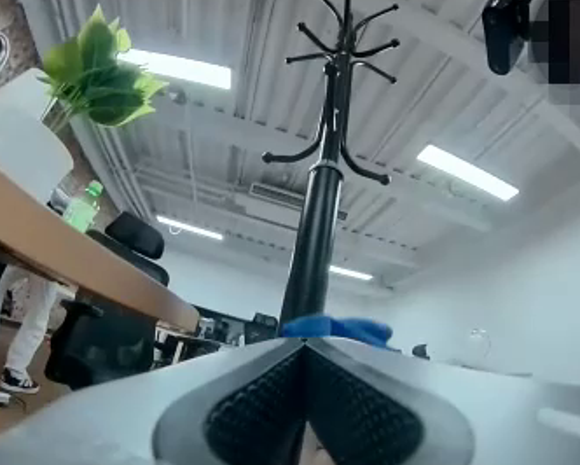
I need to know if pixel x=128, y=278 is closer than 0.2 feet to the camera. no
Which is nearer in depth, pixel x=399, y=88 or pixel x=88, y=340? pixel x=88, y=340
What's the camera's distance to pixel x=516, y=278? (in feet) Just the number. 8.7
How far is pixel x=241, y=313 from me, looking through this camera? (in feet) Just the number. 16.3
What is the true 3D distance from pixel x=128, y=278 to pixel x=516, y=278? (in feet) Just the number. 12.6
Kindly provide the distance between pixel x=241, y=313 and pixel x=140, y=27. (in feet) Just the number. 15.4
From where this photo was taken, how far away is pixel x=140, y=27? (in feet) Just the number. 6.4
